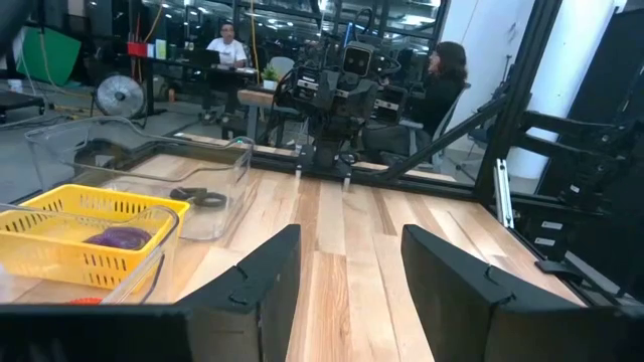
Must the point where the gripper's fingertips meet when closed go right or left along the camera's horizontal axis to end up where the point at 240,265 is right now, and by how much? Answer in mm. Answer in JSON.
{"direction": "left", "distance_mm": 29}

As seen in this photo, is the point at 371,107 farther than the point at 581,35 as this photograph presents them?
No

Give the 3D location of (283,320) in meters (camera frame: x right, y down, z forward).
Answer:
(-0.010, 0.033, 0.079)

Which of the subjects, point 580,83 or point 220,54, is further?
point 220,54

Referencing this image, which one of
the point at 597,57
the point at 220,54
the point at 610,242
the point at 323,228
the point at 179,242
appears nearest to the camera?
the point at 179,242

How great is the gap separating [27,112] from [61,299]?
14.116 ft

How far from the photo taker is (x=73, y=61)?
12.013 ft

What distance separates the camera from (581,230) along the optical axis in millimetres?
744

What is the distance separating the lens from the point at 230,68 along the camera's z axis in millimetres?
3599

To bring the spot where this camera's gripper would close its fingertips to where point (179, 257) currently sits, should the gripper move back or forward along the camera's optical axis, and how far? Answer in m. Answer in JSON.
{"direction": "forward", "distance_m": 0.282}

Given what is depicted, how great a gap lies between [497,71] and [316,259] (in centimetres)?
397.8

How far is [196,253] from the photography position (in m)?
0.40

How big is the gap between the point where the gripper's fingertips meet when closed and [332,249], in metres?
0.36

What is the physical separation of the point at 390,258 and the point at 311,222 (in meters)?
0.14

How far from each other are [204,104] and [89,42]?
1390 mm

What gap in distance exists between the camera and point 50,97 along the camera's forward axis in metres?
3.64

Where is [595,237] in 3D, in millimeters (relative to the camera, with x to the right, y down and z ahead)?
(1876, 374, 2230)

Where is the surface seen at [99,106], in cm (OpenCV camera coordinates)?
(-257.8, -89.1, 369.3)

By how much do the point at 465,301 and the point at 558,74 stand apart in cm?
318.7

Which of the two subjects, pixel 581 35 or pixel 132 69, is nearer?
pixel 581 35

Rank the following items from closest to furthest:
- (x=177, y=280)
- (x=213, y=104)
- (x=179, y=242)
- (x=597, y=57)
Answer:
1. (x=177, y=280)
2. (x=179, y=242)
3. (x=597, y=57)
4. (x=213, y=104)

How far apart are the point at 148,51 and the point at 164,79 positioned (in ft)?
1.40

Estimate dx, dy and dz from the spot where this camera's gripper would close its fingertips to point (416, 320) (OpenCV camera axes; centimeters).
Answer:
(9.0, 13.0, 24.4)

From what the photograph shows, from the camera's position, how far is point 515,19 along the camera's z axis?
135.73 inches

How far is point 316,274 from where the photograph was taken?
404mm

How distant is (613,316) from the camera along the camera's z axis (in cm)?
3.8

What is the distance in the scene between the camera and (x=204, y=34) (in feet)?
12.40
